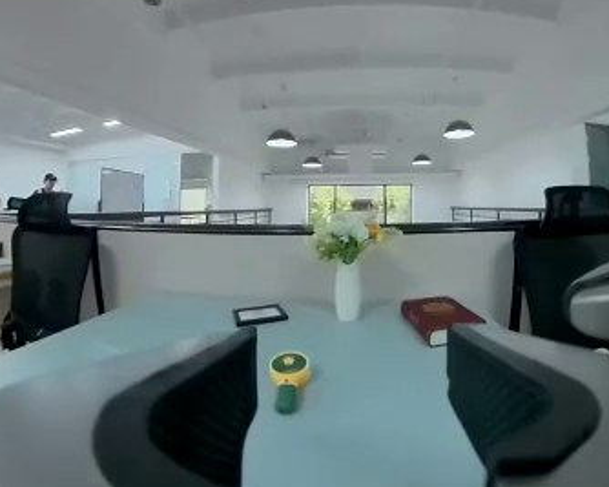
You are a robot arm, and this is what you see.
**Question:** What is the depth value of the point at [480, 411] (m)?
**Answer:** 0.07 meters.

**Question:** the camera and the point at [427, 199] less than 2 meters apart?
**Answer:** No.

**Question:** Compared to the point at [567, 203], how much farther from the lens is the point at [484, 57] (m)?
**Answer:** 2.43 meters.

**Question:** What is the depth separation between the point at [135, 10] and the point at [334, 113], the farther of the two (m)?
**Answer:** 2.83 meters.

**Question:** Need depth of the point at [104, 148] from the camera. I need it in m.
**Answer:** 4.42 meters.

**Question:** The point at [484, 57] and the point at [480, 411]: distance (m)?
**Answer:** 5.03 meters.

**Question:** how far away is the point at [104, 148] from the point at [334, 113]
I need it in m.
**Answer:** 4.50 meters.

